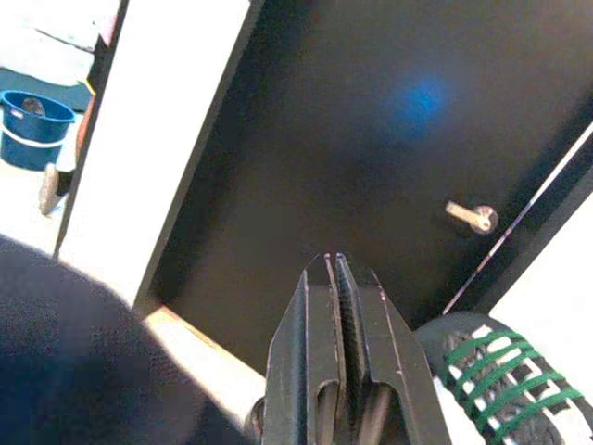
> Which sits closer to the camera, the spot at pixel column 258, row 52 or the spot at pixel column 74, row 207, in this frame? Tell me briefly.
Looks like the spot at pixel column 258, row 52.
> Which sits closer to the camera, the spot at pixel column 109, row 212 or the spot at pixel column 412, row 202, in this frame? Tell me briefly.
Looks like the spot at pixel column 412, row 202.
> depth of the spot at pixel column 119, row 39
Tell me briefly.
94.8 centimetres or so.
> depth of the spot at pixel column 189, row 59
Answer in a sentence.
The spot at pixel column 189, row 59 sits about 88.8 centimetres away.
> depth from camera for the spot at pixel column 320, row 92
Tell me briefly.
89.3 centimetres.
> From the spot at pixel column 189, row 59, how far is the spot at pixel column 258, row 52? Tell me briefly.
Roughly 16.4 centimetres in a straight line.
